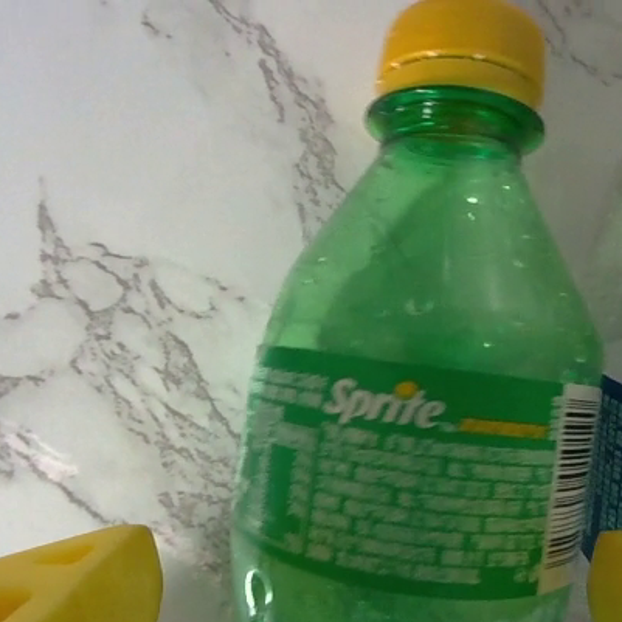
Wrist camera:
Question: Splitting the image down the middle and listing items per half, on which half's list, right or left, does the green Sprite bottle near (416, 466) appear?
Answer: Right

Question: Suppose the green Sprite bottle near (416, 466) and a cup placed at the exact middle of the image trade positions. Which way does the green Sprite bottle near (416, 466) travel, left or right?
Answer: Left

